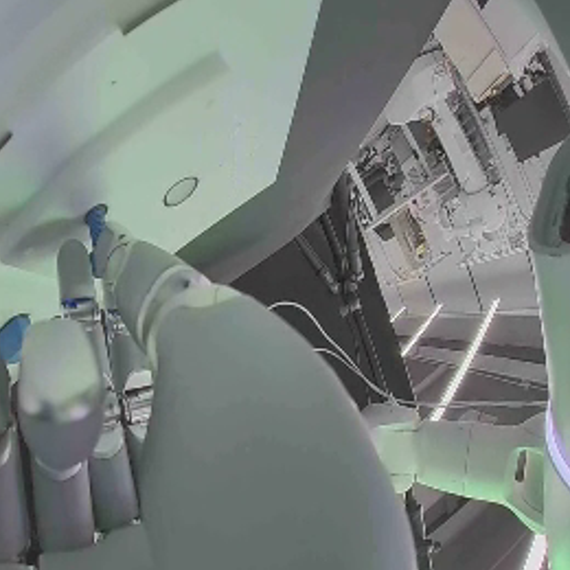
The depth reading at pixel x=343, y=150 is 33.3 centimeters.
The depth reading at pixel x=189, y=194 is 16.8 centimeters.
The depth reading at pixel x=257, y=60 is 11.6 centimeters.
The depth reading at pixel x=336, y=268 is 76.6 centimeters.
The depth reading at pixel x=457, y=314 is 393.3 centimeters.
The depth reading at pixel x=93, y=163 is 9.1 centimeters.
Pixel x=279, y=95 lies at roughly 15.2 centimeters from the camera.
